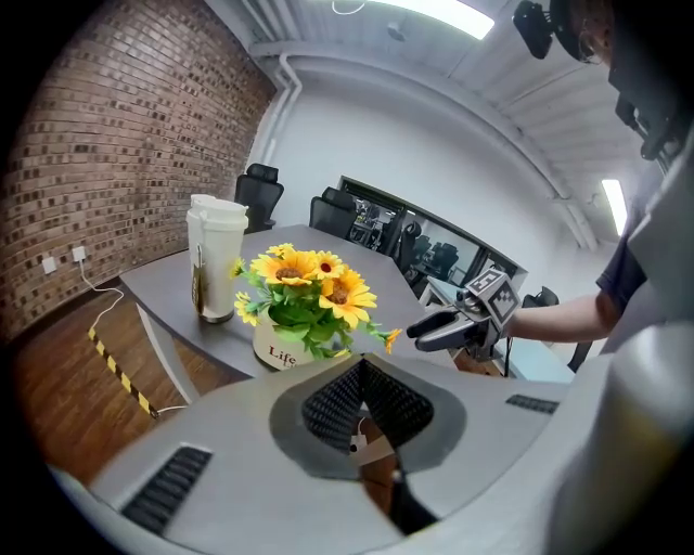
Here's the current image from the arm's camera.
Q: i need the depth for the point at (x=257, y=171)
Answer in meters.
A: Estimated at 1.37 metres.
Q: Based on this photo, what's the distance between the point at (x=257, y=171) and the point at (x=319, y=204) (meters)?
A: 0.75 metres
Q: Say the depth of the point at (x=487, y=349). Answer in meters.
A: It's roughly 0.22 metres from the lens.
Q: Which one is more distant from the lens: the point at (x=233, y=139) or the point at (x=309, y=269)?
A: The point at (x=233, y=139).
